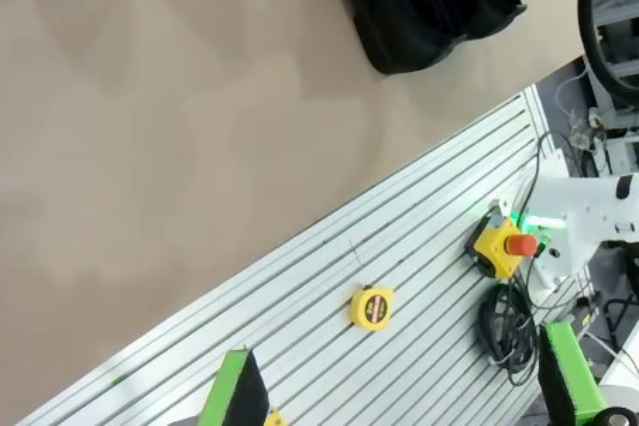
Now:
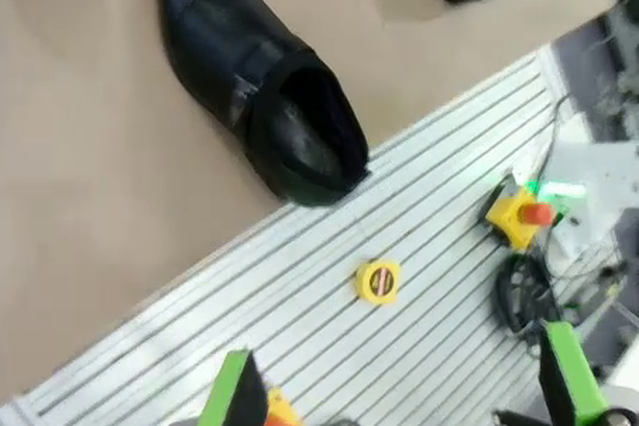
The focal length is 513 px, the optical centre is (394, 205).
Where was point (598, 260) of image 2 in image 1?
[574, 291]
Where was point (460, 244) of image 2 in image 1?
[448, 274]
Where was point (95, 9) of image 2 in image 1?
[120, 25]
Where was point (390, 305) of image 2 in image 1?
[382, 331]
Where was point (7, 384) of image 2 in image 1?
[15, 405]
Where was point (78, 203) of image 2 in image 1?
[96, 222]
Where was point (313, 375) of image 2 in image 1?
[308, 400]
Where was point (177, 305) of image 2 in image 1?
[177, 328]
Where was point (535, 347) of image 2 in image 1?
[516, 373]
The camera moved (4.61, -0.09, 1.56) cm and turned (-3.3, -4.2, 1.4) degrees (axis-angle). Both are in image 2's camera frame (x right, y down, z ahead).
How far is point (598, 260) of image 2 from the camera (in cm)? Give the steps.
In image 1: (574, 291)
Lens distortion: too large to triangulate
Estimated depth ≈ 100.6 cm
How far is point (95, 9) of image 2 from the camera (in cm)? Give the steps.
In image 1: (120, 25)
Lens distortion: too large to triangulate
Estimated depth ≈ 35.2 cm
